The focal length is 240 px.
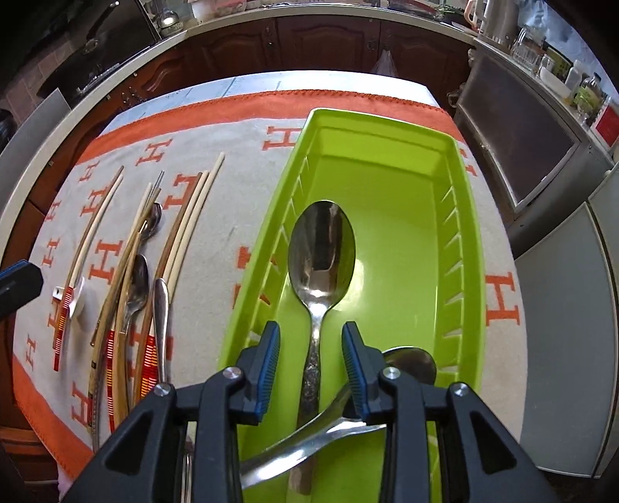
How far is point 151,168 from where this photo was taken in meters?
0.210

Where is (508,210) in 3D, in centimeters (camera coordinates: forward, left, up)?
(46.8, -54.8, 15.6)

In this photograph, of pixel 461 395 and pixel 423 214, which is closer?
pixel 461 395

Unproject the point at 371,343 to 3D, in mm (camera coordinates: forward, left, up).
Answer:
(133, -36, -46)

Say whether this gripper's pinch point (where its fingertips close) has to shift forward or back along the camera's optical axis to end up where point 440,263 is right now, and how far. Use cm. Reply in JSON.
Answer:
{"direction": "forward", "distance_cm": 1.9}

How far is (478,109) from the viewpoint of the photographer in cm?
52.7

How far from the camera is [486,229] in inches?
6.40

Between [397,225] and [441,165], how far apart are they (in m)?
0.070

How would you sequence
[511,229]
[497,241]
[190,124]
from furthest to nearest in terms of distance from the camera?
[511,229] > [190,124] > [497,241]

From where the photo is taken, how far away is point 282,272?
145 millimetres

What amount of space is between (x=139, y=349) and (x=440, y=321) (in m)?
0.207

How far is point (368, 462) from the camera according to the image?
4.06 inches

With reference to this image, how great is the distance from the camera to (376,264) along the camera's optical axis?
0.499ft

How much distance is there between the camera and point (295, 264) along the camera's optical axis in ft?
0.447

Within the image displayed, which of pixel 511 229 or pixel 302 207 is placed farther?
pixel 511 229

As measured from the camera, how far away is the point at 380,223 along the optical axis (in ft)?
0.540

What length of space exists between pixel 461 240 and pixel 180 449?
0.176 m

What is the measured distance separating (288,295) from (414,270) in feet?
0.281

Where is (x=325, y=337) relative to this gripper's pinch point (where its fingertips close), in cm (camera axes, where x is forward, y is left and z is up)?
(0.6, -0.8, -0.5)

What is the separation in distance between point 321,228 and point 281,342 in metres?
0.071

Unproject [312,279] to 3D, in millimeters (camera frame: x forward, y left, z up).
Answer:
(134, -1, -7)

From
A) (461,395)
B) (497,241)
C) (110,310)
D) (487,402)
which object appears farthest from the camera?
(497,241)

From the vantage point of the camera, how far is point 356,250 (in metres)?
0.157

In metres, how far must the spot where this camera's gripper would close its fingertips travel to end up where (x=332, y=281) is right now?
0.031

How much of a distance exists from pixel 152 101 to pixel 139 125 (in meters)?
0.127

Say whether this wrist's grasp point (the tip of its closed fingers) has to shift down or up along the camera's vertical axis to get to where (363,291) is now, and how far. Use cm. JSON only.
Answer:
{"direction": "up", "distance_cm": 2.1}

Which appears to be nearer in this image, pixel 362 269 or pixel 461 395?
pixel 461 395
